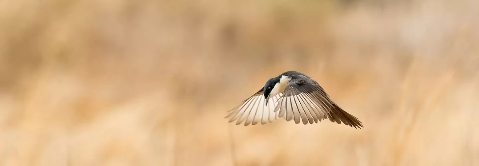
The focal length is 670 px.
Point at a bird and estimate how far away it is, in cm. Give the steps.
Pixel: (291, 104)
Endpoints: (229, 110), (361, 122)
Apparent size = √((361 - 229)² + (122 - 110)²) = 133 px
Real size ≈ 18.0 cm
Distance = focal length · real size / apparent size = 670 · 18.0 / 133 = 90.7 cm
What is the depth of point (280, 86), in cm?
91.7
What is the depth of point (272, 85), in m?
0.92
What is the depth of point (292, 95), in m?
0.91
